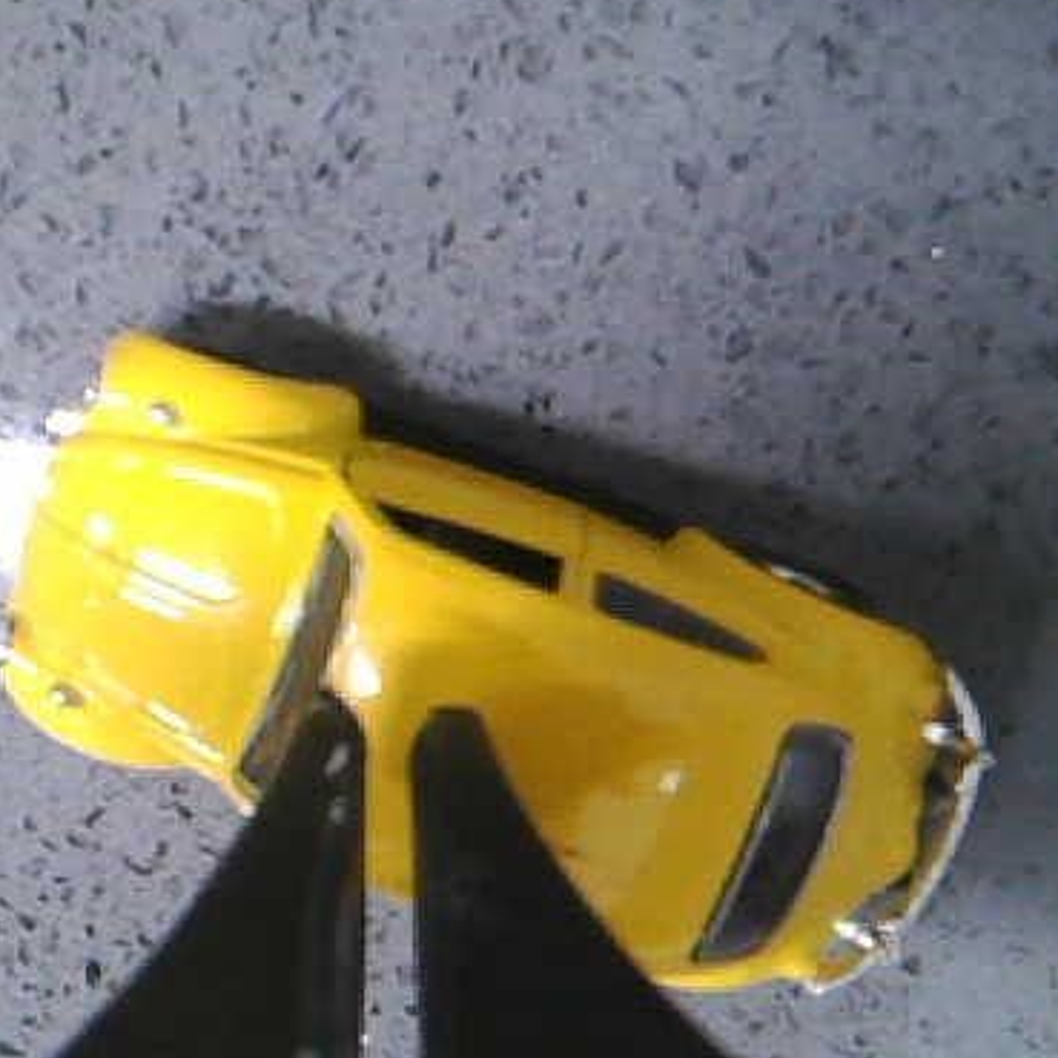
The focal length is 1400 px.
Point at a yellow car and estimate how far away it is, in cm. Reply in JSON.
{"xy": [744, 761], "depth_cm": 13.4}
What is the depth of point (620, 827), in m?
0.133
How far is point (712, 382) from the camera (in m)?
0.165
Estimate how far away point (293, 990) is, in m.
0.083
